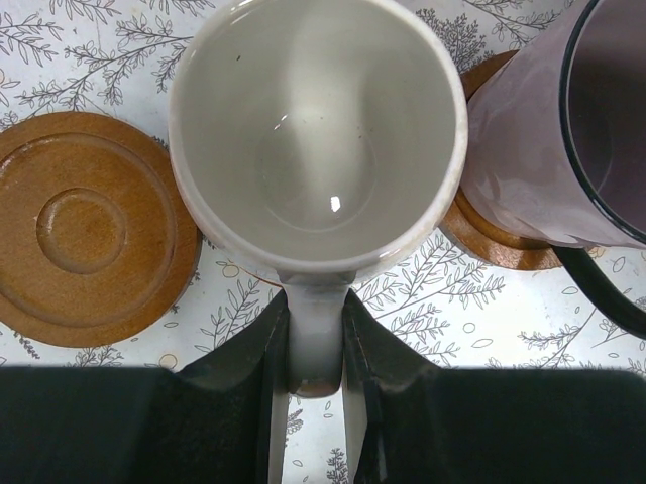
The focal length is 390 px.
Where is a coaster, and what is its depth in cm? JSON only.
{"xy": [99, 239], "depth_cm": 18.5}
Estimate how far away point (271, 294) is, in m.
0.198
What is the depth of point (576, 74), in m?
0.178
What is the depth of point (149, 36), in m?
0.187
